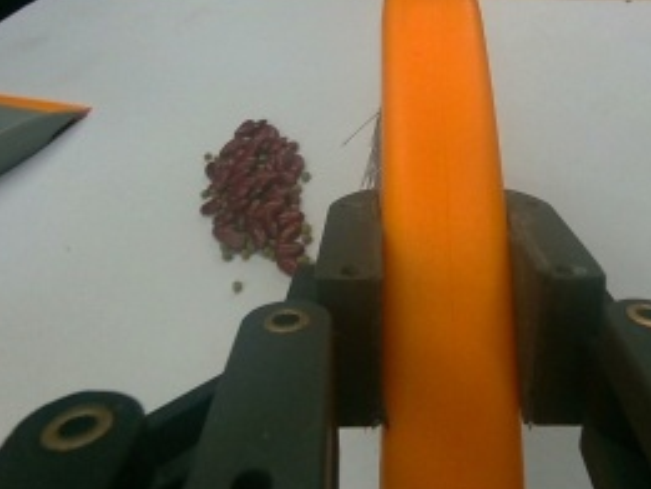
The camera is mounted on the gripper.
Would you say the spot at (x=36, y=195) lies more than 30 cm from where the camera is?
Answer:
yep
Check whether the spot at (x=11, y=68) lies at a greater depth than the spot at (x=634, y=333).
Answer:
yep
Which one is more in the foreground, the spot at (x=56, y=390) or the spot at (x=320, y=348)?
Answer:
the spot at (x=320, y=348)
